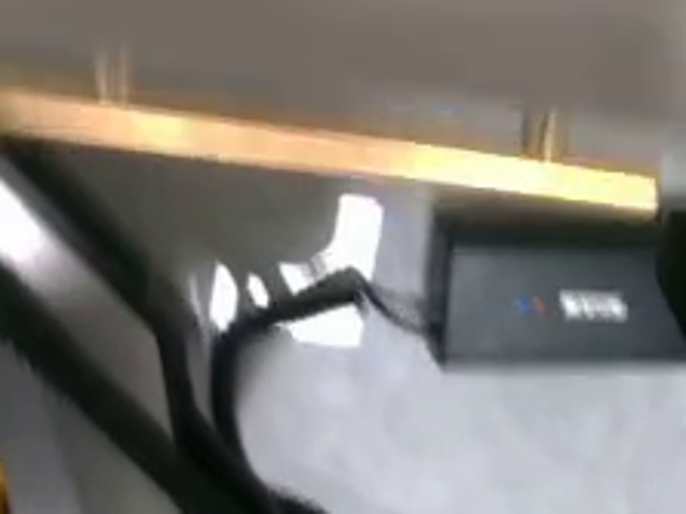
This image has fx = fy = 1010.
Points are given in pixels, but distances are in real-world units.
From the spot at column 641, row 444 to the spot at column 558, row 395 it is 8.7 centimeters.
The spot at column 63, row 278 has a depth from the camera of 45.5 centimeters.
The spot at column 539, row 447 has a depth from the camera of 84.5 centimeters.
As far as I can tell, the spot at column 558, row 395 is 82.8 centimeters from the camera.
